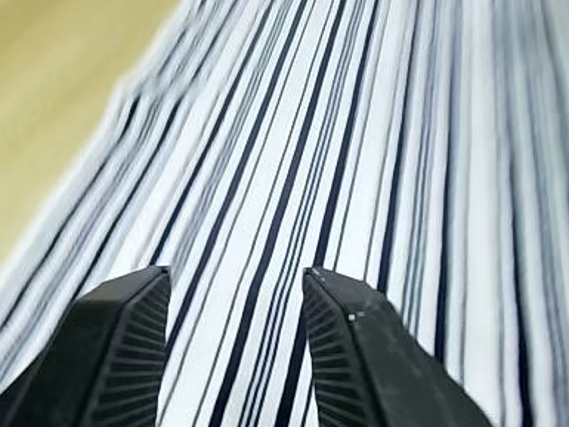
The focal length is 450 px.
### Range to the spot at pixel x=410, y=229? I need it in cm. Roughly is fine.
approximately 19cm

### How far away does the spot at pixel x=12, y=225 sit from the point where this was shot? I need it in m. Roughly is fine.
approximately 0.18m

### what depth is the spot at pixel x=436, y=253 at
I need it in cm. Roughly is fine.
approximately 18cm

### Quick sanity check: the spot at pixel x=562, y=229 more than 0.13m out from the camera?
yes

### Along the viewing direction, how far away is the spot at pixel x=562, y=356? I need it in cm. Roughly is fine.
approximately 15cm

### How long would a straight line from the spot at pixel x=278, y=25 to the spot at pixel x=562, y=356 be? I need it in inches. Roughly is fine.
approximately 9in

